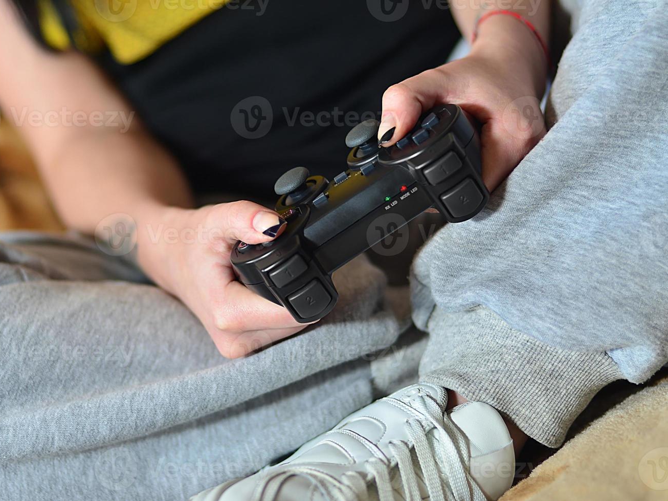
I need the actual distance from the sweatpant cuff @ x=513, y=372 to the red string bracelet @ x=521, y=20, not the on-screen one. 23.8 cm.
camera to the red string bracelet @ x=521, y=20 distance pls 55.8 cm.
